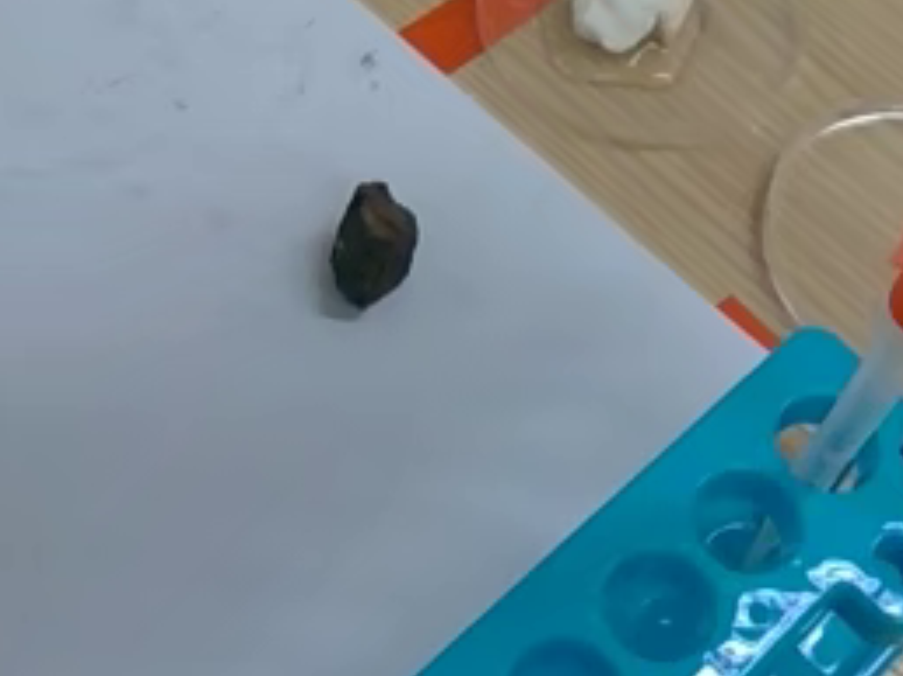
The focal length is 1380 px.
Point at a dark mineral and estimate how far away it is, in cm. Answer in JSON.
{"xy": [376, 236], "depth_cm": 31.3}
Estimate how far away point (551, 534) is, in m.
0.302
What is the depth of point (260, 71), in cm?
35.8
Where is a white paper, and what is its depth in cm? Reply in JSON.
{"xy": [50, 148], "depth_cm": 33.9}
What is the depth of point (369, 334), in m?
0.322
